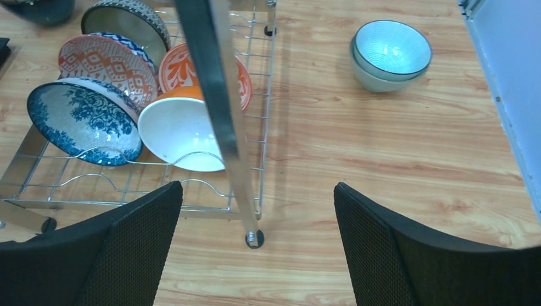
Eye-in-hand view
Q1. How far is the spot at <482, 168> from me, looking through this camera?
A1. Approximately 0.393 m.

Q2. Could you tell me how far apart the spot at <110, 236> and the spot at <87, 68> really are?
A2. That's roughly 0.322 m.

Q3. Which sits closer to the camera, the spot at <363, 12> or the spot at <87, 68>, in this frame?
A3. That's the spot at <87, 68>.

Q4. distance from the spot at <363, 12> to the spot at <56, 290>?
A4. Best guess: 0.629 m.

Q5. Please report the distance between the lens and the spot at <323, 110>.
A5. 0.435 m, roughly.

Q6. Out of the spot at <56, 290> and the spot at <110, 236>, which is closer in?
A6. The closer one is the spot at <56, 290>.

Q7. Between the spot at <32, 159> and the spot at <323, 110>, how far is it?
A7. Looks like 0.391 m.

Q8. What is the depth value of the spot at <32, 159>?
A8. The camera is 0.322 m from the spot at <32, 159>.

